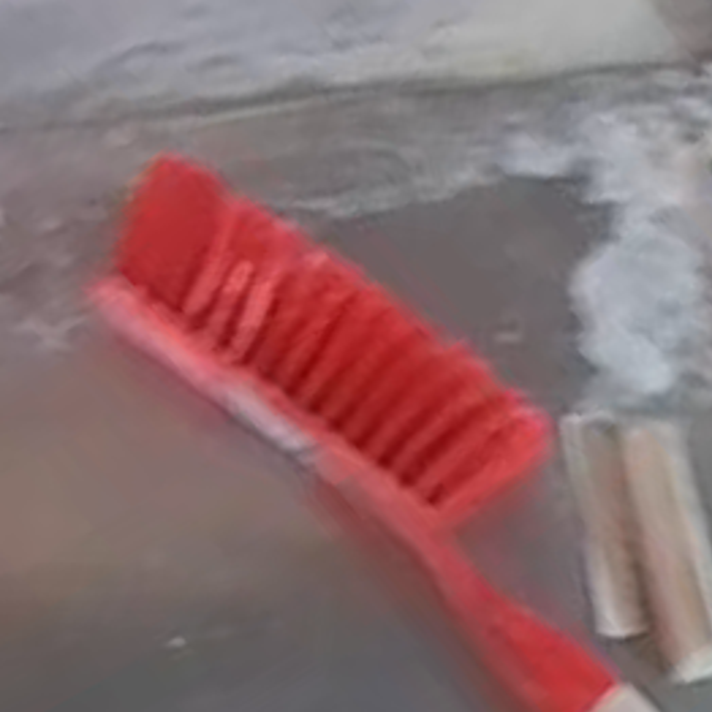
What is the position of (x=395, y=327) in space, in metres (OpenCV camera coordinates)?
(0.015, -0.010, 0.640)

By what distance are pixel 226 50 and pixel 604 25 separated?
0.554ft

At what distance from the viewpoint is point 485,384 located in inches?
24.83

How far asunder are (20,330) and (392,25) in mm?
228

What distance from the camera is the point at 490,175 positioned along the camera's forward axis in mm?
724

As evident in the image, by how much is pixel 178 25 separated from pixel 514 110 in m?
0.16

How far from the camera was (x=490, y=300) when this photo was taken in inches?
27.44

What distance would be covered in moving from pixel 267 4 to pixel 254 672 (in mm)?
316

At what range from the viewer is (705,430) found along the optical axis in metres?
0.66

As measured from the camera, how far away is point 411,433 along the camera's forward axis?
0.63 meters

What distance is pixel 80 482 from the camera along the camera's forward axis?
2.149 feet

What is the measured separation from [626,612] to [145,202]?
0.23 meters

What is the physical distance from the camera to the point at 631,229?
71.0 cm

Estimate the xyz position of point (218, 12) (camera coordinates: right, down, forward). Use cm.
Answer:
(-6.1, -15.2, 78.6)

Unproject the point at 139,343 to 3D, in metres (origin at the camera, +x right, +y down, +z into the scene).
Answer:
(-0.081, -0.004, 0.651)

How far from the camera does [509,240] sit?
709mm

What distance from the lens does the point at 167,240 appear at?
0.64m

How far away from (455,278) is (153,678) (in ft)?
0.66
